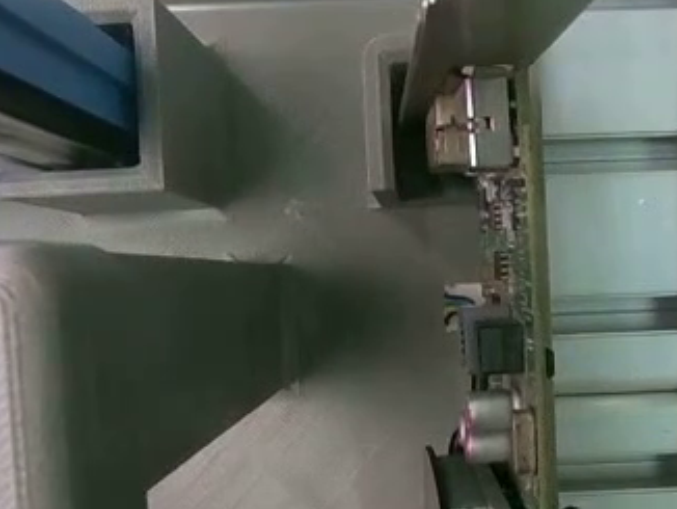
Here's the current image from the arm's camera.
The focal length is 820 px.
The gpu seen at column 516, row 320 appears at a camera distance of 0.130 m.
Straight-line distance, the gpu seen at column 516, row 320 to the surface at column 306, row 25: 0.106 m.
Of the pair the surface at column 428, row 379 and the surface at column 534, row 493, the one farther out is the surface at column 428, row 379.
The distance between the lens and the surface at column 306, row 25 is 0.204 m.
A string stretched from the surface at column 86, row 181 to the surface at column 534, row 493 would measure 0.103 m.
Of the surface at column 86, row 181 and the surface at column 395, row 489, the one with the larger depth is the surface at column 395, row 489.
